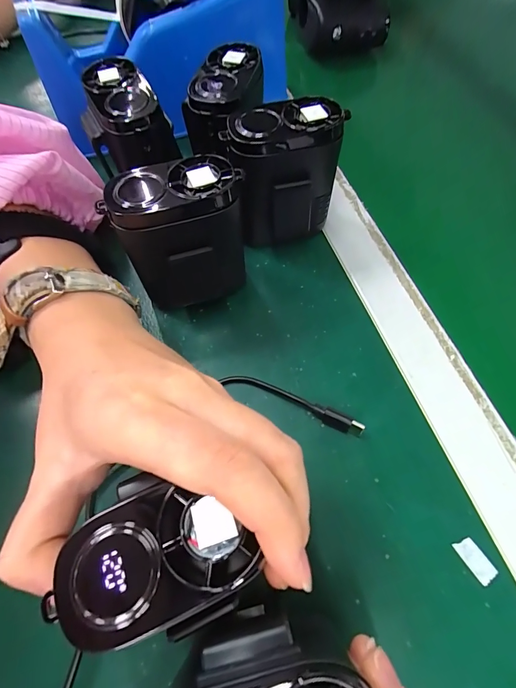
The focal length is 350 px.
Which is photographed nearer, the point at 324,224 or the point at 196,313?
the point at 196,313

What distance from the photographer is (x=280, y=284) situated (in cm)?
25.0

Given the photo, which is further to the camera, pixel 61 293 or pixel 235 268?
pixel 235 268

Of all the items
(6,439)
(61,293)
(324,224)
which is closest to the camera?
(61,293)

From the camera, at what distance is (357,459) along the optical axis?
196 mm

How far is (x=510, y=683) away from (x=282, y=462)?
0.504ft

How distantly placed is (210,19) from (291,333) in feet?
0.864

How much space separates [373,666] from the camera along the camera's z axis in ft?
0.356

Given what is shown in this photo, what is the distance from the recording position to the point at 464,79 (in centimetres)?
81.9

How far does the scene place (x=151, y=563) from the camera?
0.347 ft

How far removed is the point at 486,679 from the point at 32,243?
0.977 ft

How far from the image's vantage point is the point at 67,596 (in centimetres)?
10.1

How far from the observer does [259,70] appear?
0.770 ft

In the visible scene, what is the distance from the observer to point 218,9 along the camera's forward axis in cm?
28.1

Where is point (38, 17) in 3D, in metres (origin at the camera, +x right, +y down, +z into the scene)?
(-0.150, -0.223, 0.242)

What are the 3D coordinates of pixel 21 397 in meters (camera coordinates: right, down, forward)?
(-0.146, 0.033, 0.219)

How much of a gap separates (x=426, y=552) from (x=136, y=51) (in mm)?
402

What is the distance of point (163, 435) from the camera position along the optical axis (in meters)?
0.107

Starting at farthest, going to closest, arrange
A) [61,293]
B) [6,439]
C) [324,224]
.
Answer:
1. [324,224]
2. [6,439]
3. [61,293]

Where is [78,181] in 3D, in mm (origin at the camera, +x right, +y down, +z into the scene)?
(-109, -98, 215)

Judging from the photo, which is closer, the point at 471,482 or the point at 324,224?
the point at 471,482

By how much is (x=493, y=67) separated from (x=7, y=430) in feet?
3.732

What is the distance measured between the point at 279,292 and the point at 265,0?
0.262 metres
